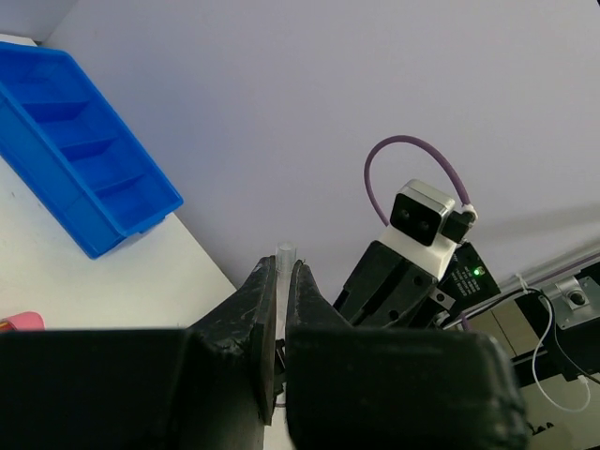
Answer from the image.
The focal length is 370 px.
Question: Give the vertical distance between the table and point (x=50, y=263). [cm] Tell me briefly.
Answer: Its height is 0.0 centimeters.

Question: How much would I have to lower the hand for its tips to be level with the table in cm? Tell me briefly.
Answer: The drop is 41.9 centimeters.

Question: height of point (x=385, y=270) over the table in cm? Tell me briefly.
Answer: Its height is 42.3 centimeters.

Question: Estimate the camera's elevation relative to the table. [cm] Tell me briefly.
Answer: The camera is at 48.1 centimeters.

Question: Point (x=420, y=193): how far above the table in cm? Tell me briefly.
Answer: It's 47.6 centimeters up.

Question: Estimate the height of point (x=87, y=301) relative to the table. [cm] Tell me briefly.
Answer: Its height is 0.0 centimeters.

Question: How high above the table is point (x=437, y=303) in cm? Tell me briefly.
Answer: It's 44.3 centimeters up.

